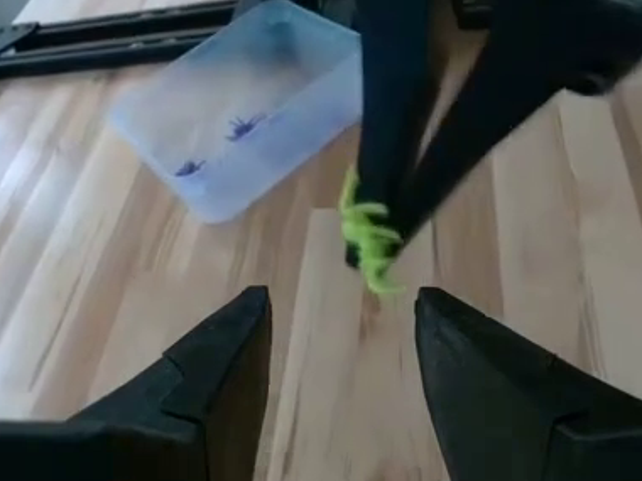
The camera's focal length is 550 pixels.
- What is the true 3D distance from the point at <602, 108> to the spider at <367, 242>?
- ~36.1 centimetres
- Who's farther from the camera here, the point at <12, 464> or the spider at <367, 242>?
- The farther one is the spider at <367, 242>.
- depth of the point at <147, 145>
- 49.5 centimetres, roughly.
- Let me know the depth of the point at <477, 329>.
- Close to 8.7 centimetres.
